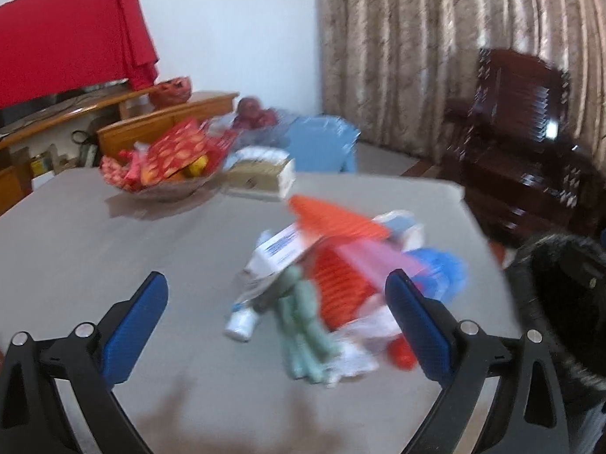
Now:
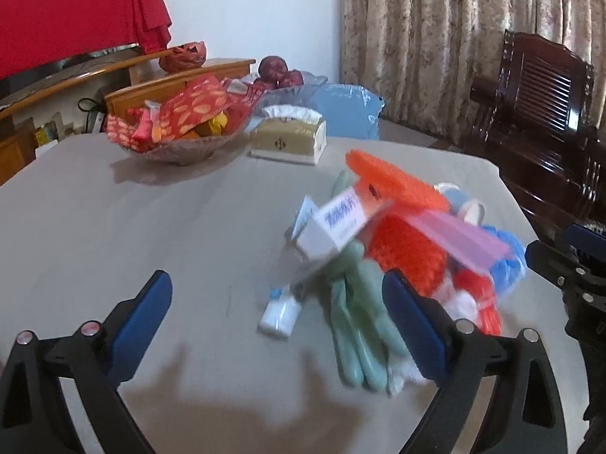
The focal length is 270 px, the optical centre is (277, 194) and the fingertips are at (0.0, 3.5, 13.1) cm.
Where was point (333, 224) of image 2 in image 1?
[273, 254]
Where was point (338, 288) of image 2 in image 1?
[283, 302]
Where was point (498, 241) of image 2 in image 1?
[418, 264]
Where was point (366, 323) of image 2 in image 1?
[303, 329]
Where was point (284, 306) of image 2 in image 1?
[244, 316]
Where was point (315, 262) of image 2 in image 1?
[261, 283]
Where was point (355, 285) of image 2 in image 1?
[296, 300]
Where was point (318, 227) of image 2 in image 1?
[260, 257]
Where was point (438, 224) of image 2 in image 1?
[362, 251]
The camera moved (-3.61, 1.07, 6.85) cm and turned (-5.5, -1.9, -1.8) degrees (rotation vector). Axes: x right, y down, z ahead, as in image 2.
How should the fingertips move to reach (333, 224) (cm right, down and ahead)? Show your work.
Match in image 1: (273, 254)
Lens distortion: small
Corrected for the turn = (273, 254) rotated by (5.5, 1.9, 1.8) degrees = (281, 227)
Parallax in x = 281 - 333 = -52 px
Pixels from centre = 281 - 277 = 4 px
Depth = (focal length × move right - pixels from centre × move ahead) / parallax = (270 × (-3.61) - 4 × 6.85) / (-52) = (-974.7 - 27.4) / (-52) = -1002.1 / (-52) = 19.3 cm
Right of the camera = (x - centre x) × depth / focal length = (333 - 277) × 19.3 / 270 = 4.0 cm
Down from the camera = (y - centre y) × depth / focal length = (224 - 194) × 19.3 / 270 = 2.1 cm
From the fingertips = (right, down, depth) - fingertips = (4.0, 2.1, 19.3) - (0.0, 3.5, 13.1) = (4.0, -1.4, 6.2) cm
Would closing now pinch that exact spot? no
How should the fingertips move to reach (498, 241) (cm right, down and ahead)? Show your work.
Match in image 1: (418, 264)
Lens distortion: too large to triangulate
Estimated depth ≈ 15.2 cm
Right of the camera ≈ 16.9 cm
Down from the camera ≈ 3.6 cm
From the fingertips = (right, down, depth) - fingertips = (16.9, 3.6, 15.2) - (0.0, 3.5, 13.1) = (16.9, 0.1, 2.1) cm
Would closing now pinch that exact spot? no
